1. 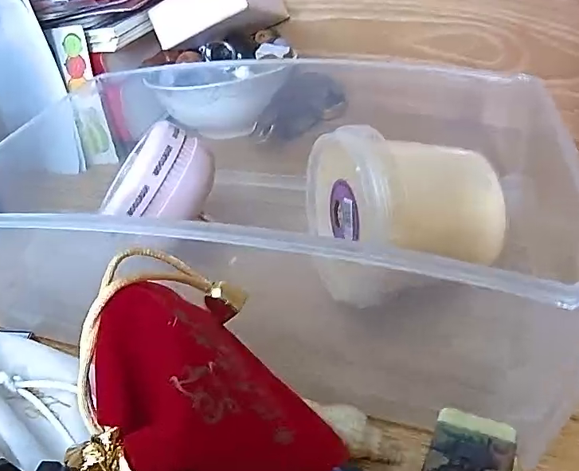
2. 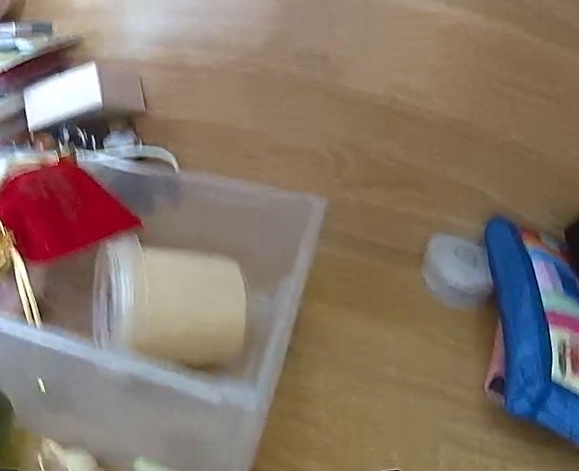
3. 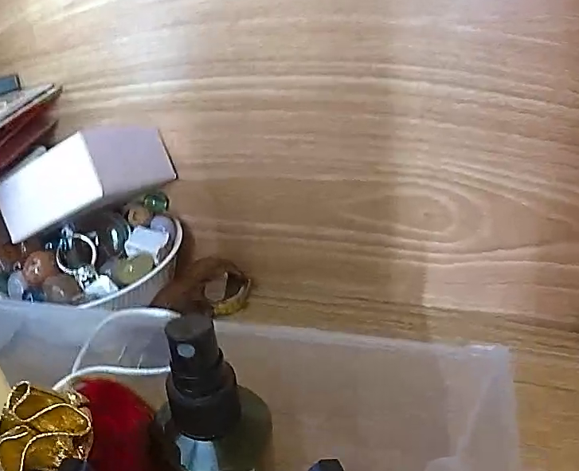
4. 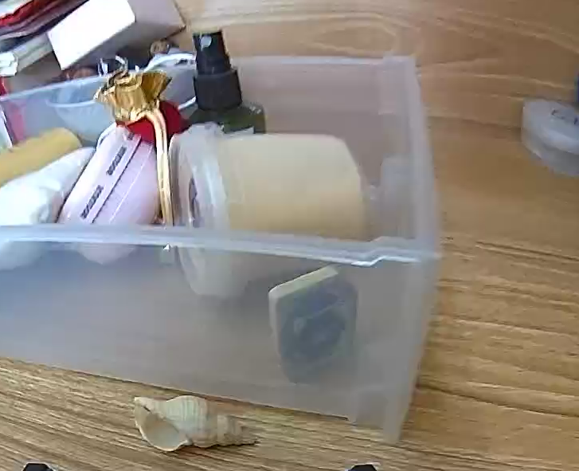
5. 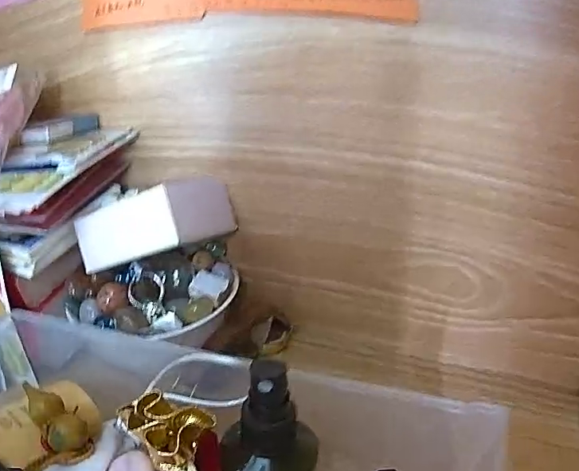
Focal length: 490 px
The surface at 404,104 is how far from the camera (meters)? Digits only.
0.260
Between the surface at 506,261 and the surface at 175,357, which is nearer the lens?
surface at 175,357
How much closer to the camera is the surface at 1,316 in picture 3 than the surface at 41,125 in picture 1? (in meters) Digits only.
0.057
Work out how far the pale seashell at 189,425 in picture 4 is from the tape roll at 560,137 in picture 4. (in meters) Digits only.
0.288
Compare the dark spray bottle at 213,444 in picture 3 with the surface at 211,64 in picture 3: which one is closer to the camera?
dark spray bottle at 213,444 in picture 3
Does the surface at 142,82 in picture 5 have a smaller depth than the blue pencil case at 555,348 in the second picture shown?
Nope
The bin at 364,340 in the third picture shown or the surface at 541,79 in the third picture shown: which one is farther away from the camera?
surface at 541,79 in the third picture shown
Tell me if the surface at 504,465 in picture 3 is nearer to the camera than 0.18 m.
Yep
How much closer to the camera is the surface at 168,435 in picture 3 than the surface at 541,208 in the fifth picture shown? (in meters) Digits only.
0.119
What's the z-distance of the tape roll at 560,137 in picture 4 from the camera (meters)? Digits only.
0.288
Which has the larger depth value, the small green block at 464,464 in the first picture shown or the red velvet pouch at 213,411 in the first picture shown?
small green block
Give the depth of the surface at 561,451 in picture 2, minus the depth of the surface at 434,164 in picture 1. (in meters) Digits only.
0.070
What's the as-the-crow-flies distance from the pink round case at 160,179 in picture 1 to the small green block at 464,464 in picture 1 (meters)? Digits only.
0.145
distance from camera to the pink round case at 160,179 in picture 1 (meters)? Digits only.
0.185
